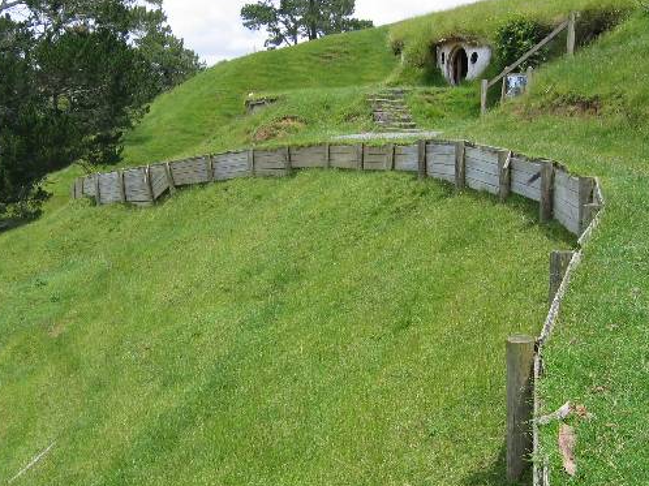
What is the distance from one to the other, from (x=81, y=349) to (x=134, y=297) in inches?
86.2

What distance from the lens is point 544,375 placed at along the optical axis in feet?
23.6

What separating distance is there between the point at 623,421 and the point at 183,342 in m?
10.7

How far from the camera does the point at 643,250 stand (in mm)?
9927

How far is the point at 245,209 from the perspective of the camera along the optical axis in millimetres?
22885

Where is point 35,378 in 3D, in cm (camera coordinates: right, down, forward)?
(-656, 308, 1763)

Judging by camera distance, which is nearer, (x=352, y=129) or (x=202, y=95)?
(x=352, y=129)

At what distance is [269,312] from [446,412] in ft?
22.1

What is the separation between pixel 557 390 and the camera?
6.95 meters

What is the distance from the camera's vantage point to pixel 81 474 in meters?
12.4

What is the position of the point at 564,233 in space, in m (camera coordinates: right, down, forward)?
(3.92, -0.15, 12.94)

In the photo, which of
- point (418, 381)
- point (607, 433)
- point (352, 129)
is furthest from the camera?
point (352, 129)

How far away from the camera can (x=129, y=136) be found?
165ft

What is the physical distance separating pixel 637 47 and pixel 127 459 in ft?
59.9

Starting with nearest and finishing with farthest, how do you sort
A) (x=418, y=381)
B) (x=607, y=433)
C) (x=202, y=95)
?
(x=607, y=433) < (x=418, y=381) < (x=202, y=95)

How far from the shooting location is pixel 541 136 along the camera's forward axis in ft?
65.5

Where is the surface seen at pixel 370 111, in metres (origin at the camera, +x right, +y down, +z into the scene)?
(1.92, -5.48, 32.75)

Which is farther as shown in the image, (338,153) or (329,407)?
(338,153)

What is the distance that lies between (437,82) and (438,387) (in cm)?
2952

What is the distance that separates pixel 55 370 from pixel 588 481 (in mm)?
14309

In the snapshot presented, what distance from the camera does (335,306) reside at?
47.3ft

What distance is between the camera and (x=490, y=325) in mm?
10963

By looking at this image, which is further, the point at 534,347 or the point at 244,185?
the point at 244,185
